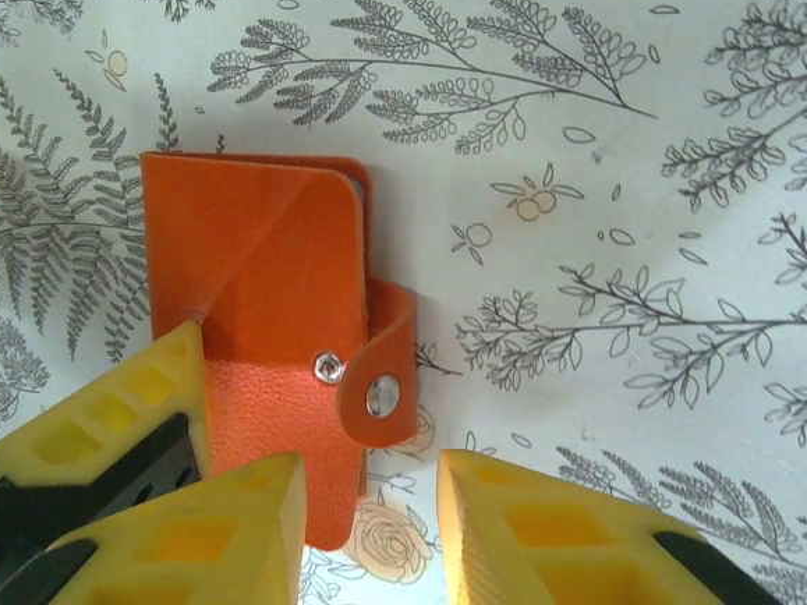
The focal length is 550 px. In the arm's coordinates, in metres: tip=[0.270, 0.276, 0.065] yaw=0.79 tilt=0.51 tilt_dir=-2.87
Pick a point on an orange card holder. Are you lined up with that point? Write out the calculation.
Orange card holder: pixel (259, 248)
Where the gripper would land: (457, 374)
Error right in the picture ~ -0.047 m
Error up in the picture ~ 0.032 m
Picture right, in the arm's axes = (cos(yaw), sin(yaw)) = (cos(0.79), sin(0.79)) = (0.704, 0.710)
Picture up, in the arm's axes = (-sin(yaw), cos(yaw)) = (-0.710, 0.704)
Move = error right * picture right + error up * picture up = -0.047 * (0.704, 0.710) + 0.032 * (-0.710, 0.704) = (-0.056, -0.011) m
New position = tip + move = (0.270, 0.276) + (-0.056, -0.011) = (0.214, 0.265) m
Distance to move = sqrt((-0.056)**2 + (-0.011)**2) = 0.057 m
Lined up (within 0.02 m)? 0.057 >= 0.02, so no
